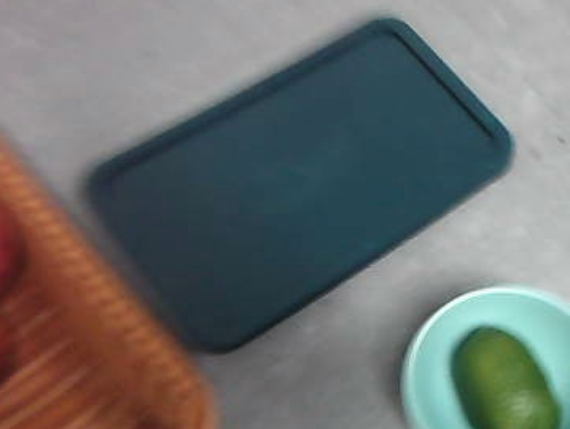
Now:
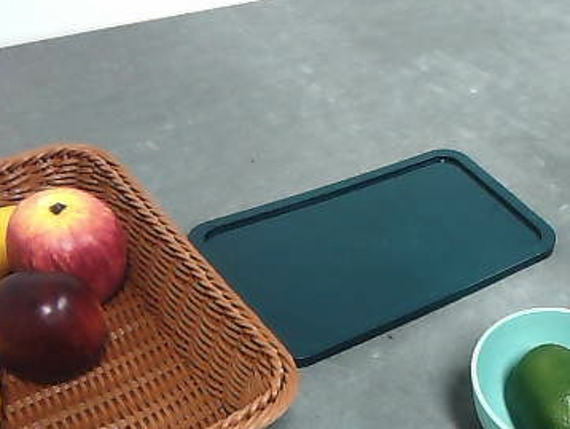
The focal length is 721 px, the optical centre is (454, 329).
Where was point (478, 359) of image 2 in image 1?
[416, 356]
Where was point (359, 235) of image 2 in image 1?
[283, 162]
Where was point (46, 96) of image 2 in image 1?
out of view
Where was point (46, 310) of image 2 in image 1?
out of view
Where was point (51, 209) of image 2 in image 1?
out of view
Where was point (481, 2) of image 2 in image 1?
out of view
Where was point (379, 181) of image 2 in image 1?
[305, 75]
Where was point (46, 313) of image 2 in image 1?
out of view
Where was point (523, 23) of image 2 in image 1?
out of view
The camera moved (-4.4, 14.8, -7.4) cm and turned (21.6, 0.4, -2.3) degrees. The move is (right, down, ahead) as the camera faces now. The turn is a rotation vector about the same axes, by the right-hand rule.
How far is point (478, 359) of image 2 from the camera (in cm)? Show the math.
In image 1: (416, 356)
Lens distortion: small
Corrected for the turn = (416, 356) rotated by (-21.6, -0.4, 2.3) degrees = (400, 644)
Shift in y = 644 - 359 = 285 px
Pixels from centre = 644 - 329 = 315 px
Depth = (focal length × move down - pixels from centre × move ahead) / shift = (721 × 14.8 - 315 × (-7.4)) / 285 = (10670.8 - (-2331)) / 285 = 13001.8 / 285 = 45.6 cm
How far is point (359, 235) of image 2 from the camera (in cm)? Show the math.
In image 1: (283, 162)
Lens distortion: small
Corrected for the turn = (283, 162) rotated by (-21.6, -0.4, 2.3) degrees = (282, 431)
Shift in y = 431 - 235 = 196 px
Pixels from centre = 431 - 329 = 102 px
Depth = (focal length × move down - pixels from centre × move ahead) / shift = (721 × 14.8 - 102 × (-7.4)) / 196 = (10670.8 - (-754.8)) / 196 = 11425.6 / 196 = 58.3 cm
